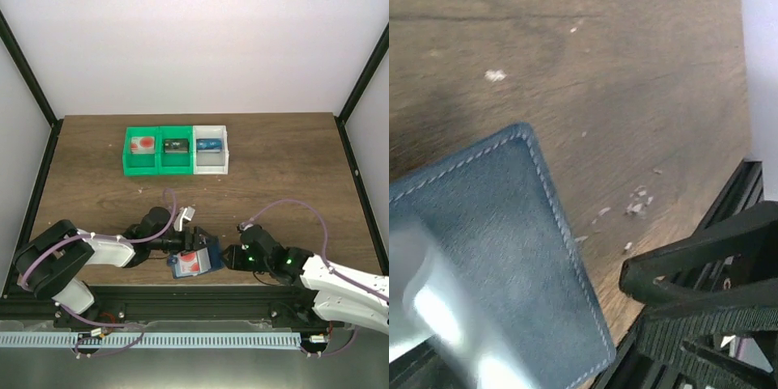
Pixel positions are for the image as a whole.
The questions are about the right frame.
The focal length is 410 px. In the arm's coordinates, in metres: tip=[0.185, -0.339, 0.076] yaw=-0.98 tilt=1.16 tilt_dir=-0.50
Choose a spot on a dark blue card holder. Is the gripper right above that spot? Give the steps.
Dark blue card holder: pixel (486, 218)
Where the gripper would land: (429, 315)
Offset right in the image: about 0.000 m
Offset up in the image: about 0.031 m
Image right, in the arm's axes = (cos(yaw), sin(yaw)) = (cos(-0.98), sin(-0.98)) = (0.557, -0.830)
Image up, in the arm's axes = (-sin(yaw), cos(yaw)) = (0.830, 0.557)
Move = offset right * image right + offset up * image up = 0.000 * (0.557, -0.830) + 0.031 * (0.830, 0.557) = (0.026, 0.017) m
New position = tip + move = (0.185, -0.339) + (0.026, 0.017) = (0.211, -0.322) m
Distance to move = sqrt(0.026^2 + 0.017^2) = 0.031 m
Lined up (within 0.02 m)? 0.031 >= 0.02, so no
